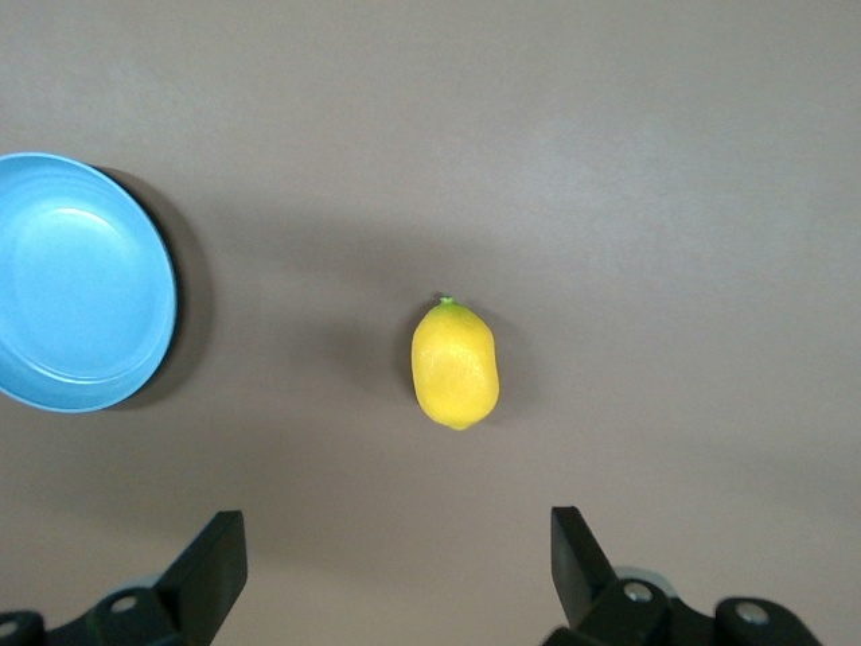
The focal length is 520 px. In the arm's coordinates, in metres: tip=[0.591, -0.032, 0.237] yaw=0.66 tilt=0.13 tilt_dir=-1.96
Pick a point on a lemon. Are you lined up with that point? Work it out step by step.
Lemon: at (456, 365)
Where the gripper would land: (445, 370)
Error right in the image ≈ 0.007 m
Error up in the image ≈ 0.003 m
Image right, in the arm's axes = (cos(yaw), sin(yaw)) = (cos(0.66), sin(0.66)) = (0.790, 0.613)
Image up, in the arm's axes = (-sin(yaw), cos(yaw)) = (-0.613, 0.790)
Move = error right × image right + error up × image up = 0.007 × (0.790, 0.613) + 0.003 × (-0.613, 0.790) = (0.004, 0.007) m
Goal = tip + move = (0.591, -0.032) + (0.004, 0.007) = (0.595, -0.025) m
Length of the move = √(0.004² + 0.007²) = 0.008 m
Lined up (within 0.02 m)? 0.008 < 0.02, so yes
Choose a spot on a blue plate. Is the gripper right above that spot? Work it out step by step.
Blue plate: at (74, 280)
Where the gripper would land: (445, 370)
Error right in the image ≈ -0.296 m
Error up in the image ≈ 0.052 m
Image right, in the arm's axes = (cos(yaw), sin(yaw)) = (cos(0.66), sin(0.66)) = (0.790, 0.613)
Image up, in the arm's axes = (-sin(yaw), cos(yaw)) = (-0.613, 0.790)
Move = error right × image right + error up × image up = -0.296 × (0.790, 0.613) + 0.052 × (-0.613, 0.790) = (-0.266, -0.140) m
Goal = tip + move = (0.591, -0.032) + (-0.266, -0.140) = (0.325, -0.172) m
Length of the move = √((-0.266)² + (-0.140)²) = 0.301 m
Lined up (within 0.02 m)? 0.301 ≥ 0.02, so no
